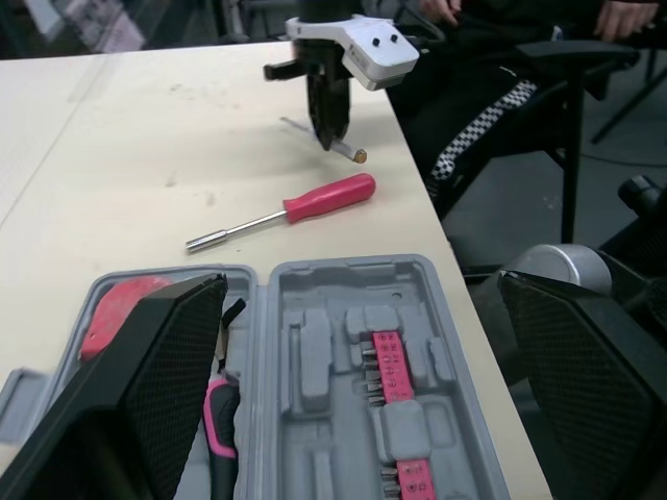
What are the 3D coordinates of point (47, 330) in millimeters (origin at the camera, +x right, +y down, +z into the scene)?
(-205, 58, 295)

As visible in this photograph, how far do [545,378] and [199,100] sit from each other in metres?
0.540

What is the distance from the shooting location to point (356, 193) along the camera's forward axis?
0.363m

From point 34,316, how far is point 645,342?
0.364 m

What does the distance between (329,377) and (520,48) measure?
0.744 metres

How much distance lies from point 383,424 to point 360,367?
0.038 m

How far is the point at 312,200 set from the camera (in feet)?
1.164

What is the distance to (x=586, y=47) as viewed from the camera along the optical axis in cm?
75.9

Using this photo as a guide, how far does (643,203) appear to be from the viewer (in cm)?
57.7

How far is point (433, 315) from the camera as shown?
0.897 ft

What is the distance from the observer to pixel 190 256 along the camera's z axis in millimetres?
340

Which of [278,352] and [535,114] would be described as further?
[535,114]

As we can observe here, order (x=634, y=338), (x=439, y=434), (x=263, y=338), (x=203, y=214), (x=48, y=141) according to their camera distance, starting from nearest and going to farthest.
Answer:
(x=634, y=338), (x=439, y=434), (x=263, y=338), (x=203, y=214), (x=48, y=141)

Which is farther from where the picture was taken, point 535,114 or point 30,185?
point 535,114

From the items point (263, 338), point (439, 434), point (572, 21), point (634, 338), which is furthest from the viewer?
point (572, 21)

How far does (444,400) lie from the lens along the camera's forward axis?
0.236 m

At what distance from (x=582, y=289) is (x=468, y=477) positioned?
6.79 inches

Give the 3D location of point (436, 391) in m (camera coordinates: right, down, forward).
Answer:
(0.060, 0.082, 0.239)

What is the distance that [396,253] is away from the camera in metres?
0.332

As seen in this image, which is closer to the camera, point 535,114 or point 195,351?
point 195,351

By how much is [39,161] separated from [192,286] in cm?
48.1

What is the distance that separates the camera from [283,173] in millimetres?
411

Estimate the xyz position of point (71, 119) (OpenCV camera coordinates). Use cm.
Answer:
(-32.8, -16.3, 51.4)
